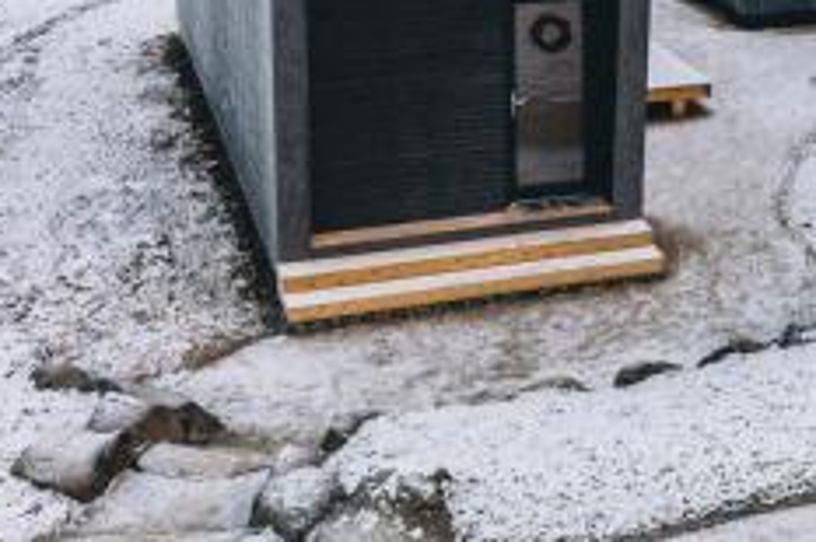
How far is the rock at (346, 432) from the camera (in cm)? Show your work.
Opposite edges: (320, 452), (373, 409)
True size ~ 40.2 cm
Apparent size = sqrt((373 - 320)**2 + (452 - 409)**2) = 68 px
Focal length ~ 1640 px
Depth = focal length * true size / apparent size = 1640 * 40.2 / 68 = 969.5 cm
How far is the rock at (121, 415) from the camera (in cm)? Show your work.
Opposite edges: (91, 412), (147, 412)
True size ~ 33.8 cm
Apparent size = 147 - 91 = 56 px
Depth = focal length * true size / apparent size = 1640 * 33.8 / 56 = 989.9 cm
